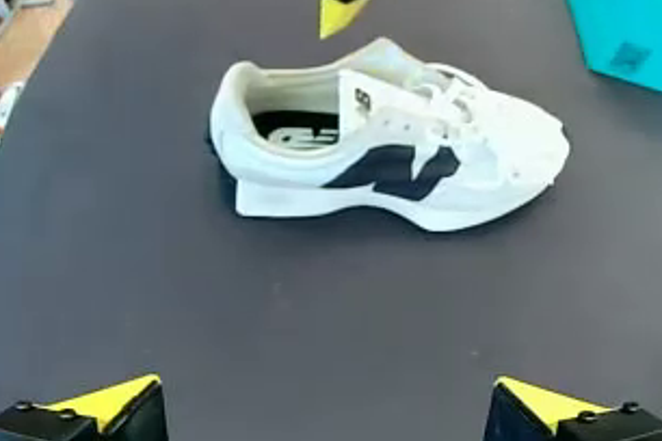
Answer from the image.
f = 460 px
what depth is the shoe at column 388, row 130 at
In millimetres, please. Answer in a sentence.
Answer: The shoe at column 388, row 130 sits about 293 millimeters away.
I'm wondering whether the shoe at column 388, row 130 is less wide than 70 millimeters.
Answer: no
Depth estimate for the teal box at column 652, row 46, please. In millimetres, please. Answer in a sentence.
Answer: It's about 378 millimeters away.
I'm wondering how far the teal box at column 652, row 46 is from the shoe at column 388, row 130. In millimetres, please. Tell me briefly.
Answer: Approximately 350 millimeters.
